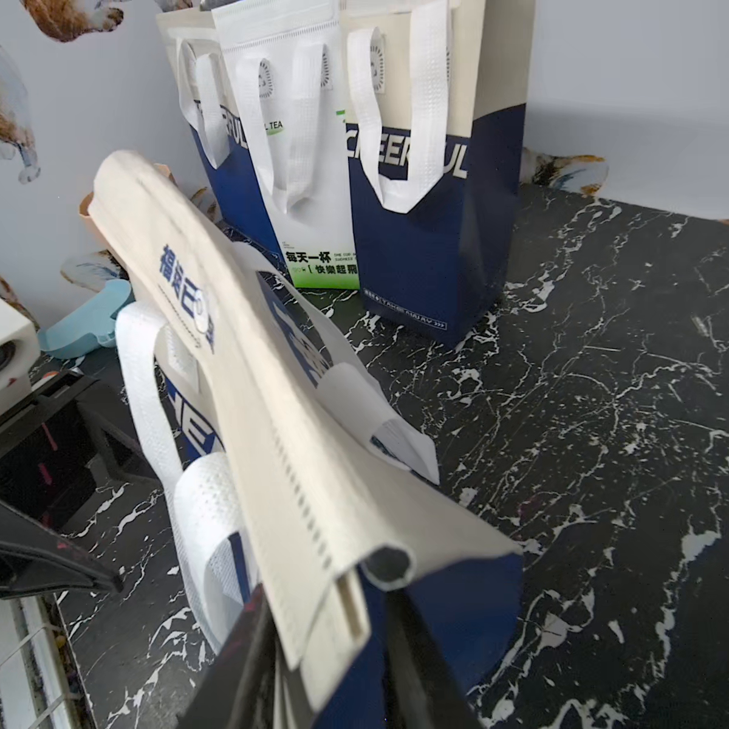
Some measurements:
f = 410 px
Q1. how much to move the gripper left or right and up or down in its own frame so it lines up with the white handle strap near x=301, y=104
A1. 3.0 cm left; 12.3 cm up

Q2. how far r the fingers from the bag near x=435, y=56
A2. 29.2 cm

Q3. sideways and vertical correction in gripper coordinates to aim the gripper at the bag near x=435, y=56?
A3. 6.3 cm right; 13.8 cm up

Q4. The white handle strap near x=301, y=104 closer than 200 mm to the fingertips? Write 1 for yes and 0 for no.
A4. 0

